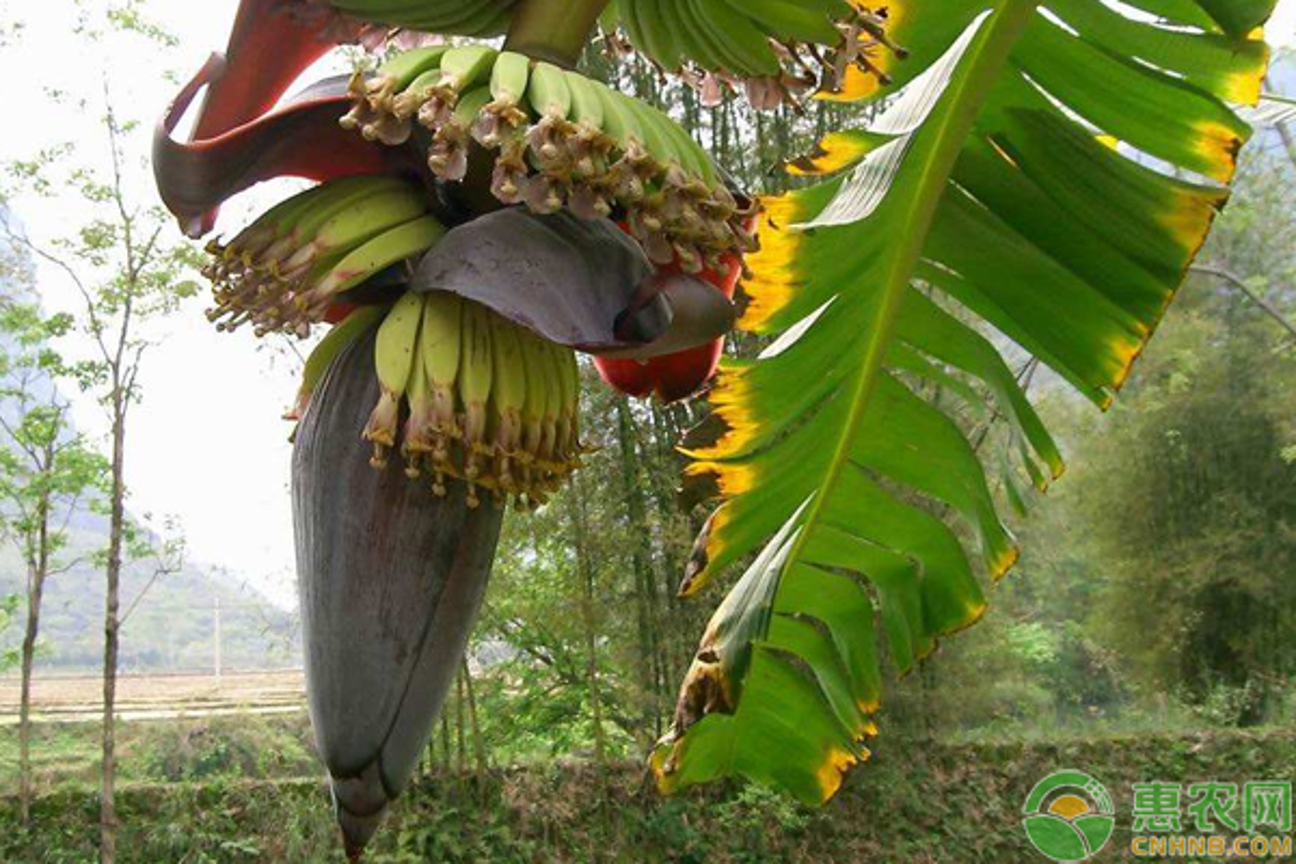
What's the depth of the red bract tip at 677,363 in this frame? Approximately 89.0 centimetres.
